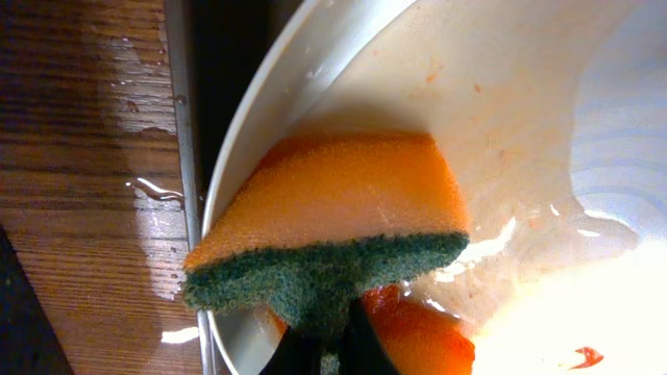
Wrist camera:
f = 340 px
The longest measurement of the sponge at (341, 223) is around 0.060 m.
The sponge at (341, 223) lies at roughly 0.065 m from the camera.
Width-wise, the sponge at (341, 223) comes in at 0.037 m.
